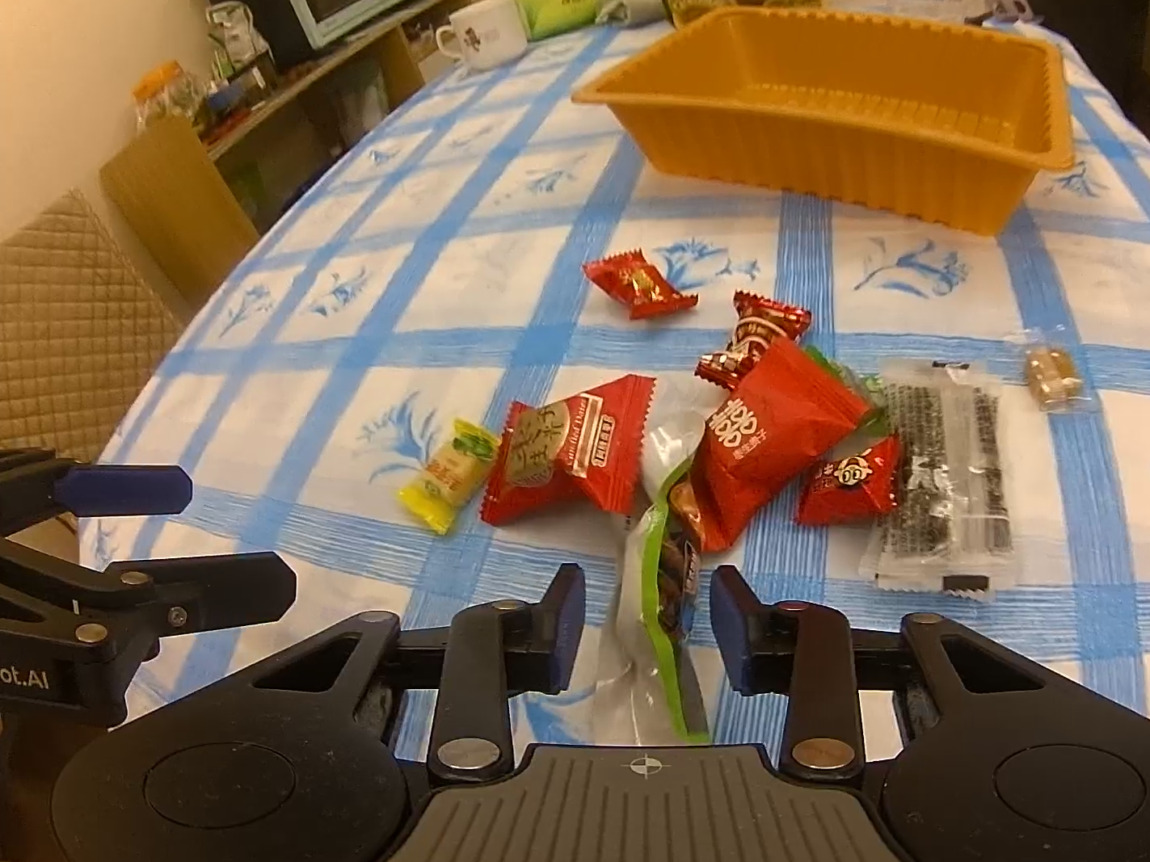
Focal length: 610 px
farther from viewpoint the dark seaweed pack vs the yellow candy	the yellow candy
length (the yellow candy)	4.8 cm
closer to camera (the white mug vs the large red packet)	the large red packet
